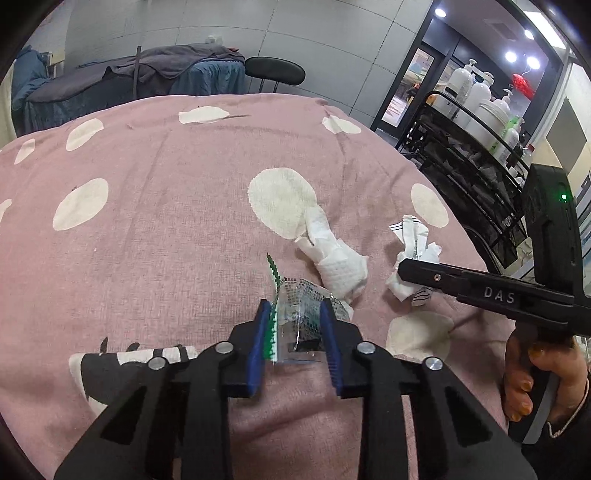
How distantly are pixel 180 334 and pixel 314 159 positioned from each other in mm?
208

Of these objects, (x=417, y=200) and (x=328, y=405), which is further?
(x=417, y=200)

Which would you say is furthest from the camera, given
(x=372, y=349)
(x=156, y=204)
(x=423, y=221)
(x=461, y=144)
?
(x=461, y=144)

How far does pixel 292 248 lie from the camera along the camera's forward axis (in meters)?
0.180

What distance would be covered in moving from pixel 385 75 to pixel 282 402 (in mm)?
1320

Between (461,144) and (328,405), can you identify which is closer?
(328,405)

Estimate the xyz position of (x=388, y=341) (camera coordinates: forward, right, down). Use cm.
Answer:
(15.4, 7.0, 7.2)

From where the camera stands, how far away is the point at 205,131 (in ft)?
0.712

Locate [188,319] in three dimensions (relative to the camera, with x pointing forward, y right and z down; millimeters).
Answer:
(106, -57, 38)

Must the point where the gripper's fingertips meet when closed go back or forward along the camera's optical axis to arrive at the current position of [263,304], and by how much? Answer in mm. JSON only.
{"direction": "back", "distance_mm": 19}

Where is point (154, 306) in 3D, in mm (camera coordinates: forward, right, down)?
(105, -78, 32)

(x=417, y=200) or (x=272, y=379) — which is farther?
(x=417, y=200)

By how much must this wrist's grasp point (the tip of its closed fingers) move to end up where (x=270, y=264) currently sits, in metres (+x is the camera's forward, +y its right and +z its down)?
(0.026, -0.018, -0.023)

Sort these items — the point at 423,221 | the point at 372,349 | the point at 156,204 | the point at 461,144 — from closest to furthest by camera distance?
the point at 372,349, the point at 156,204, the point at 423,221, the point at 461,144

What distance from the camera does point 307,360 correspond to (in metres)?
0.104

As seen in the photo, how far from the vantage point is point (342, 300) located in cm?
17.1

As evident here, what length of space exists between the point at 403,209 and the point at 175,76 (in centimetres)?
76.0

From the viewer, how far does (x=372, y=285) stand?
0.205 m

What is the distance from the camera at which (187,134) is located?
208mm

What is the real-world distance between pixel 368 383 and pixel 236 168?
0.191 m

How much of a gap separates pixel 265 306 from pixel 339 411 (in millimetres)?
69

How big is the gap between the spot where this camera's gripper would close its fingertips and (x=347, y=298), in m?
0.057

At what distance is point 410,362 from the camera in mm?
71

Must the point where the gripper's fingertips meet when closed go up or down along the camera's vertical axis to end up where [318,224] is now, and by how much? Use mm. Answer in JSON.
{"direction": "up", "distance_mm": 55}

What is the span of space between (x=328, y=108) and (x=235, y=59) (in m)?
0.803

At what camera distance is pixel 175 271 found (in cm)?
12.2

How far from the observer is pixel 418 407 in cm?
5.6
